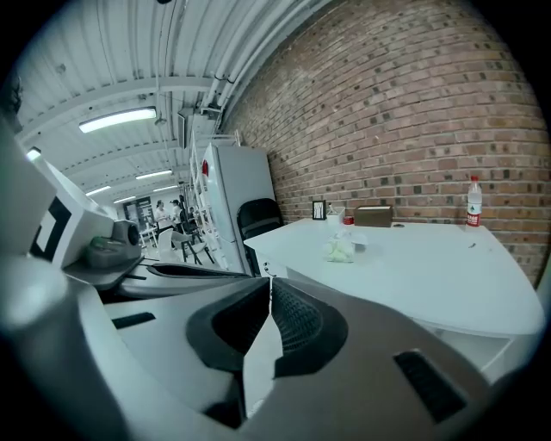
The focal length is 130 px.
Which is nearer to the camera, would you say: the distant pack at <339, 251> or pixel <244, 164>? The distant pack at <339, 251>
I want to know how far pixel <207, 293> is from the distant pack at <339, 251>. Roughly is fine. 0.40 metres
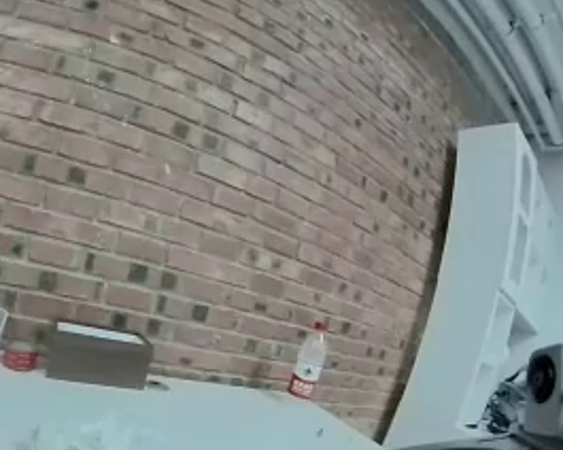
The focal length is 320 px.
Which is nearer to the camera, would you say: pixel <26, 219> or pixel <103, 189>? Pixel <26, 219>
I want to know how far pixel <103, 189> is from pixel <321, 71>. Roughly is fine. 0.77 metres
